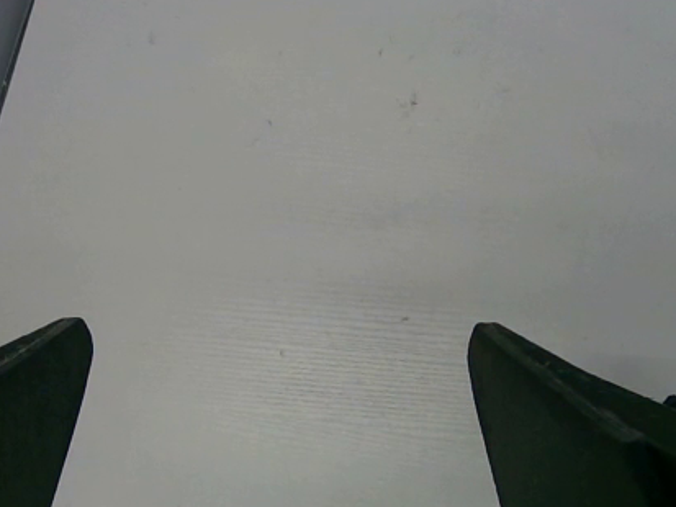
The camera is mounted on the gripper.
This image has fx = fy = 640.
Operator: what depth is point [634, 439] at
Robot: about 8.1cm
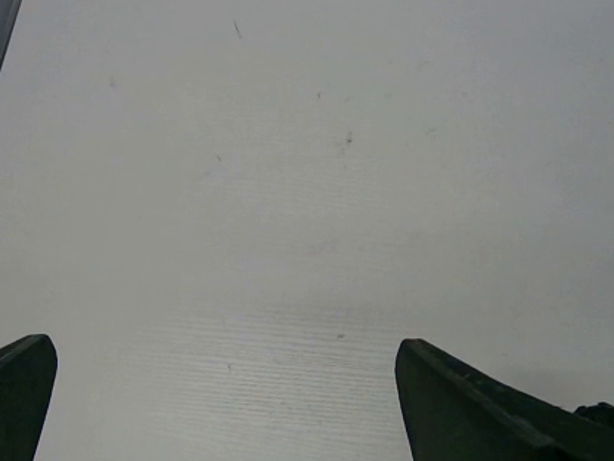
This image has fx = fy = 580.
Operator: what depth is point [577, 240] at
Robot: about 39.8cm
